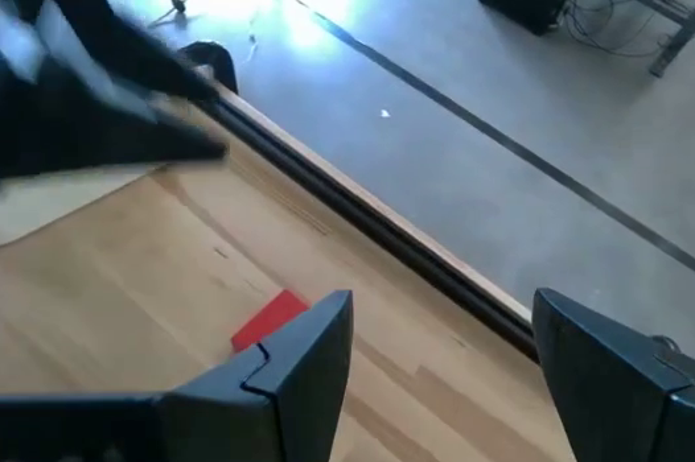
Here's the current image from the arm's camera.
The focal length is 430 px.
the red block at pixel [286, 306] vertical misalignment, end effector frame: down: 130 mm
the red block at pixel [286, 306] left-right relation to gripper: left
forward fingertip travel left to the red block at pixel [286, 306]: 220 mm
